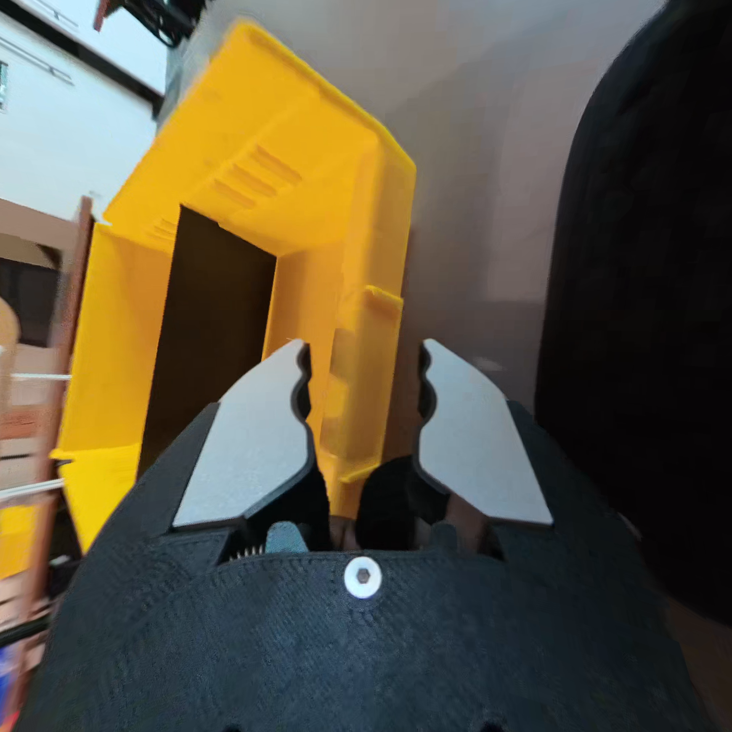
The surface at x=95, y=84 — depth? Measured from the camera, the surface at x=95, y=84 is 11.1 feet away.
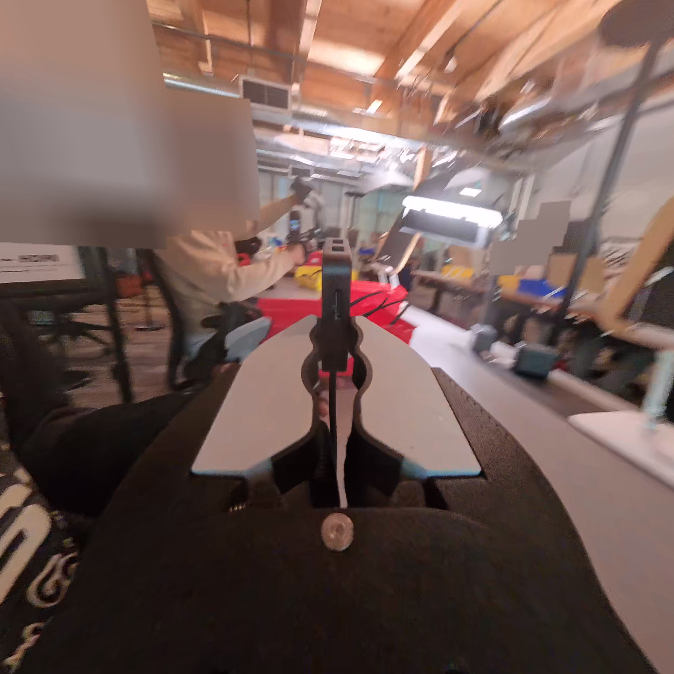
The surface at x=9, y=640 — depth? Measured from the camera, the surface at x=9, y=640 is 0.6 feet away.
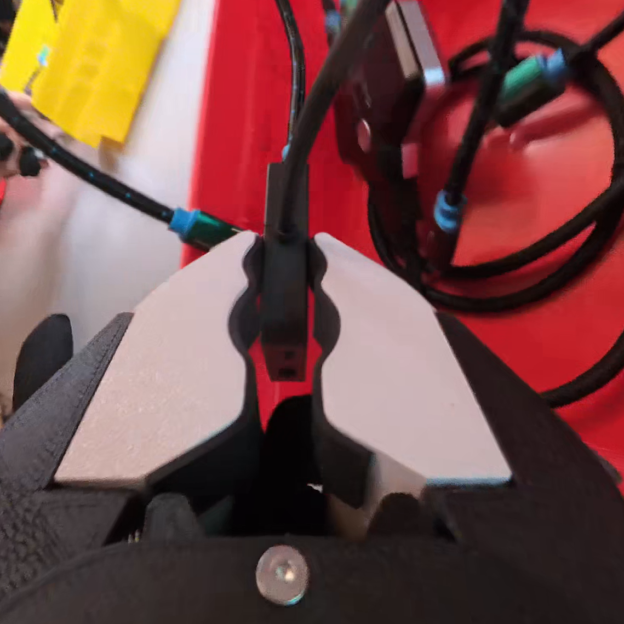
The surface at x=516, y=170 — depth? Measured from the camera, the surface at x=516, y=170 is 0.7 feet away.
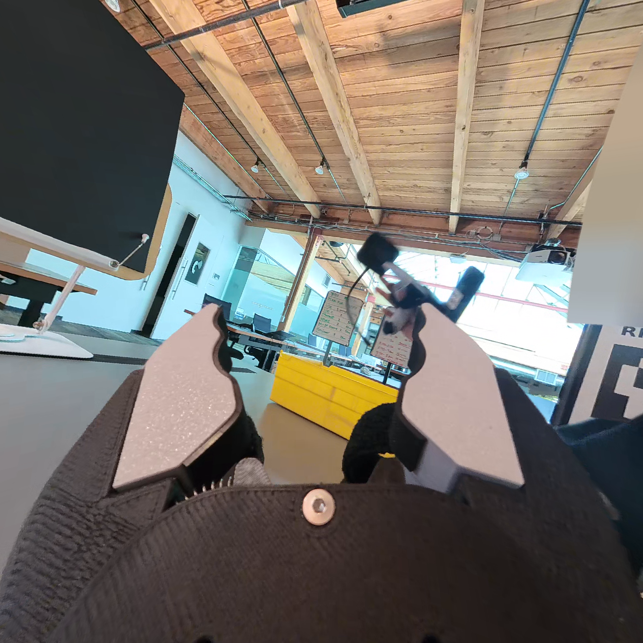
The surface at x=182, y=78 — depth? Measured from the camera, the surface at x=182, y=78 is 11.2 feet away.
